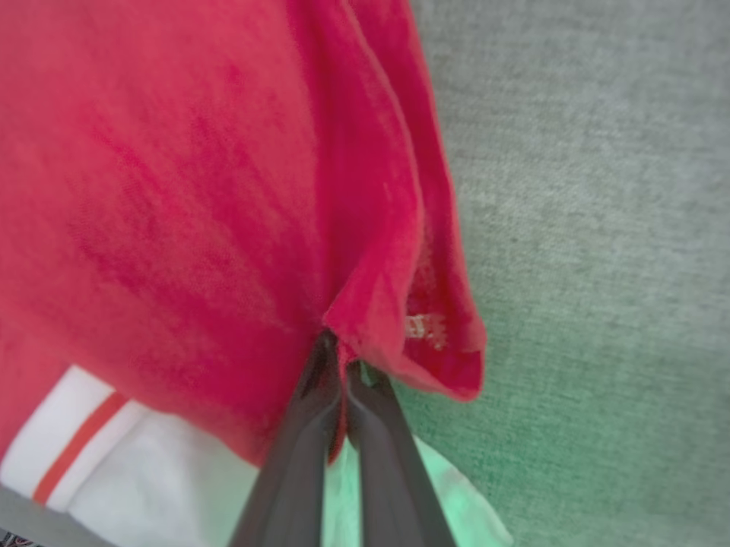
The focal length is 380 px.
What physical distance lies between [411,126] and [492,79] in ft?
0.062

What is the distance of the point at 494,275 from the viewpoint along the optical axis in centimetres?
8.3

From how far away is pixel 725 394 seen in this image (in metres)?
0.083

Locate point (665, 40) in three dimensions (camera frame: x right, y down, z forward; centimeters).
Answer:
(5.7, -4.5, 7.3)

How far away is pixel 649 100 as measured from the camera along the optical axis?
0.075 m

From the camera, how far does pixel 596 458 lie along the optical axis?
89 millimetres

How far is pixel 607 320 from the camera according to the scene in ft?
0.271

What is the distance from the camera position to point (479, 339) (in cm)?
8.6

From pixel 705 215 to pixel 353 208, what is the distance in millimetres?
70

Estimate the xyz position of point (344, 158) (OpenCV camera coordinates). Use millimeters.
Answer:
(-4, -24, 77)

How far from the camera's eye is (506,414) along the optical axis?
8.9 cm

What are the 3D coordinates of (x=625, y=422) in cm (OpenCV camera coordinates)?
(5.8, 3.3, 8.6)

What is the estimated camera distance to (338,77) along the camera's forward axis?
73mm

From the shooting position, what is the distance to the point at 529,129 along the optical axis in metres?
0.078

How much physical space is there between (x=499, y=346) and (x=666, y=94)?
0.195 ft

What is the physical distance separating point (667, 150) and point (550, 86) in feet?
0.085

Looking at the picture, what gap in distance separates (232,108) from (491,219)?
60mm

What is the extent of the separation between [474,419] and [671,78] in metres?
0.081
